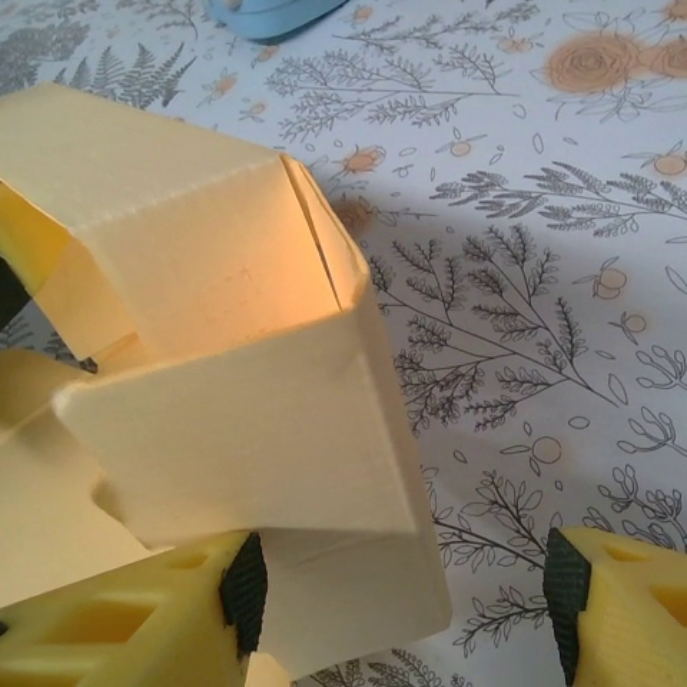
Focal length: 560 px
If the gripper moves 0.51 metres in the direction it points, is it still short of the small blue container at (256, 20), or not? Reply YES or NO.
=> NO
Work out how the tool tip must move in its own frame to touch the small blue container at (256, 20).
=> left: 83 millimetres, up: 106 millimetres, forward: 309 millimetres
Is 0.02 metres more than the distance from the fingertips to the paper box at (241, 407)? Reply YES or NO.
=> NO
